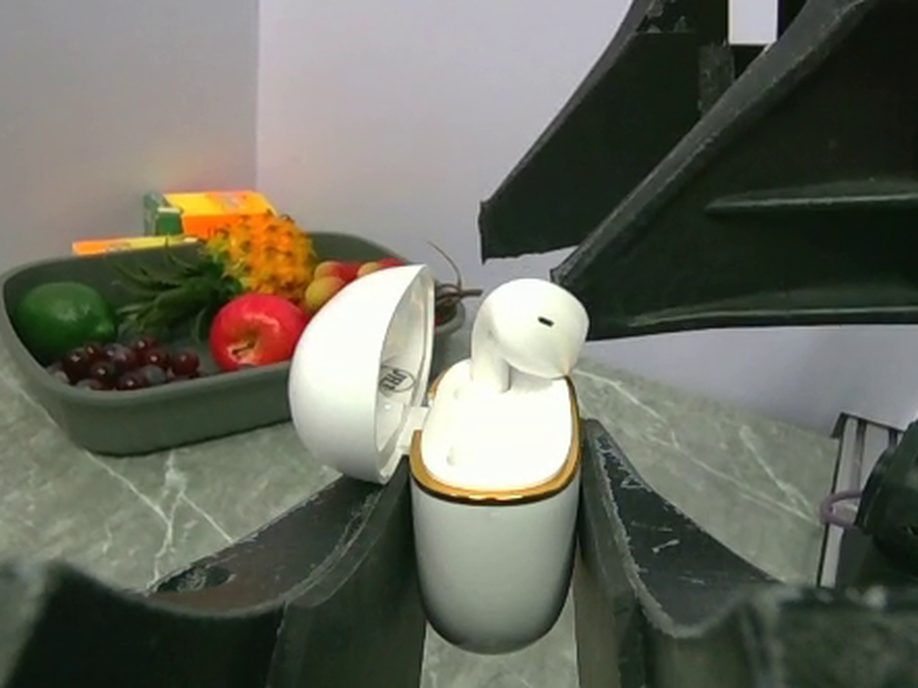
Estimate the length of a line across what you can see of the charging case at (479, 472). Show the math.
Real span ≈ 5.2 cm
Edges: (347, 287), (566, 594)
Span in pixels = sqrt((566 - 347)^2 + (594 - 287)^2) = 377 px
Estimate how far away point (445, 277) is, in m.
0.913
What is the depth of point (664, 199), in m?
0.150
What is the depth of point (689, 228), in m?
0.154
